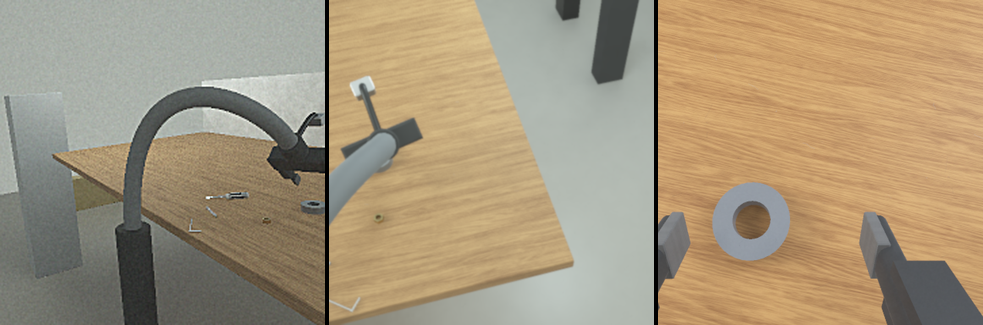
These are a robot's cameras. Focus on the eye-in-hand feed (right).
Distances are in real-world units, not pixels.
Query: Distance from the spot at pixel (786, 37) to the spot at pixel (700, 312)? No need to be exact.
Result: Approximately 0.30 meters.
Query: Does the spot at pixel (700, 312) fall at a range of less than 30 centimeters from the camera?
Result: Yes
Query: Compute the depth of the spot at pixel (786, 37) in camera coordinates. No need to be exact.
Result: It's roughly 0.31 meters from the lens.
